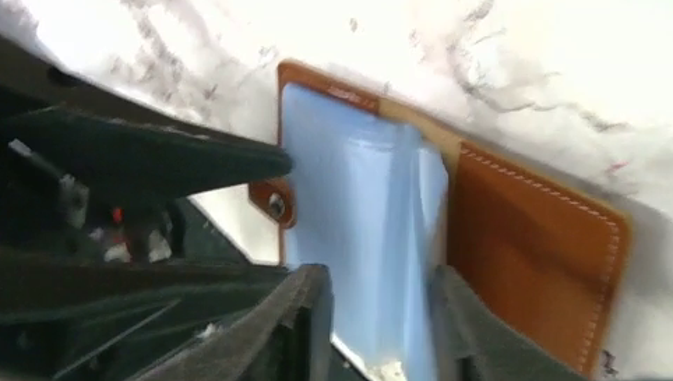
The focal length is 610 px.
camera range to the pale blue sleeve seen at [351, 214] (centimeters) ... 21.3
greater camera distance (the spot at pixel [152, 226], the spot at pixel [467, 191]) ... spot at pixel [152, 226]
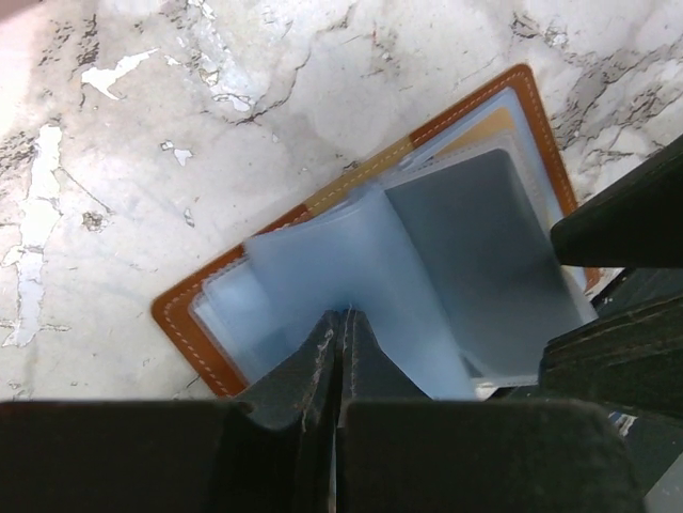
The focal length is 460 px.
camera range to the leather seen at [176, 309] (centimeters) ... 14.4
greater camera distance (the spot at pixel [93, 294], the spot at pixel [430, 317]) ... spot at pixel [430, 317]
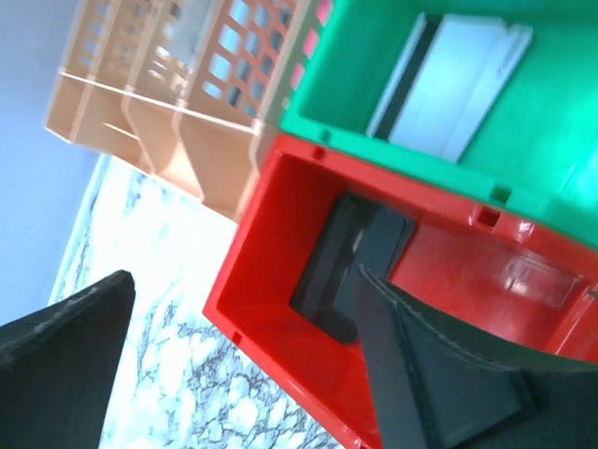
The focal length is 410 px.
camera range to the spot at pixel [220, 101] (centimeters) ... 29.7
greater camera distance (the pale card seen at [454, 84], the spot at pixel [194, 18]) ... spot at pixel [194, 18]
